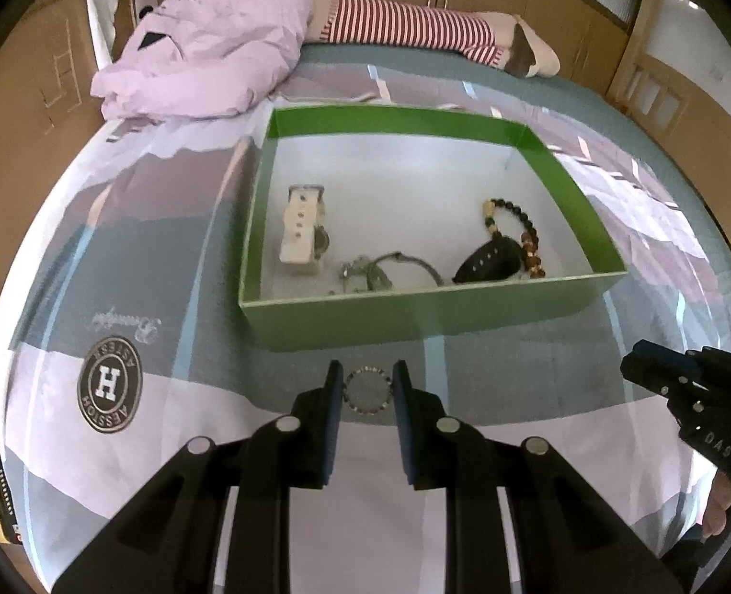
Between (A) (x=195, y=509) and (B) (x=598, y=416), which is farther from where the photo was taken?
(B) (x=598, y=416)

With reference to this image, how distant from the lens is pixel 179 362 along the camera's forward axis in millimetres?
180

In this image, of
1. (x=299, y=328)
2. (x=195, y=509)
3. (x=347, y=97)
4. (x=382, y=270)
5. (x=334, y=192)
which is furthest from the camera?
(x=347, y=97)

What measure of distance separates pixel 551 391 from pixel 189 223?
0.35 metres

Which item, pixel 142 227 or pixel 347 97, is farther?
pixel 347 97

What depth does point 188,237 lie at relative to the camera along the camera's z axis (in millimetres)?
234

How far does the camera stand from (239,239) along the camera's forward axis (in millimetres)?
223

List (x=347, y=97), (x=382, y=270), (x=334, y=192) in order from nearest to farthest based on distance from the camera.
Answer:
(x=382, y=270) < (x=334, y=192) < (x=347, y=97)

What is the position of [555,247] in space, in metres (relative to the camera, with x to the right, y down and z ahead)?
(0.194, -0.050, 0.254)

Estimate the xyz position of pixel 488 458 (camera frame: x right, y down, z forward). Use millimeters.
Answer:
(31, 41, 61)

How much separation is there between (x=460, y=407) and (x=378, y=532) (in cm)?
10.1

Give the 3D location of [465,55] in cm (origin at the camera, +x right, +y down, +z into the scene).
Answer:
(30.9, -74.3, 64.2)

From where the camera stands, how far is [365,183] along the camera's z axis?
0.912 feet

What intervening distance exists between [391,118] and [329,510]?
1.065ft

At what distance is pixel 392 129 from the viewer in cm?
25.9

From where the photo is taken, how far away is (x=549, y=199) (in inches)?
9.88

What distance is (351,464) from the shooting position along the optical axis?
16.1 centimetres

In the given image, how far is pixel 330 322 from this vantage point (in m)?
0.16

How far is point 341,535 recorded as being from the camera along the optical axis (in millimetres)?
136

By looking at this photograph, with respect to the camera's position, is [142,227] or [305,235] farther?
[142,227]

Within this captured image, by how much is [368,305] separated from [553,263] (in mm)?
215

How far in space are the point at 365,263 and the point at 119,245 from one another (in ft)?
0.84

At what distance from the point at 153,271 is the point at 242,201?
0.344ft
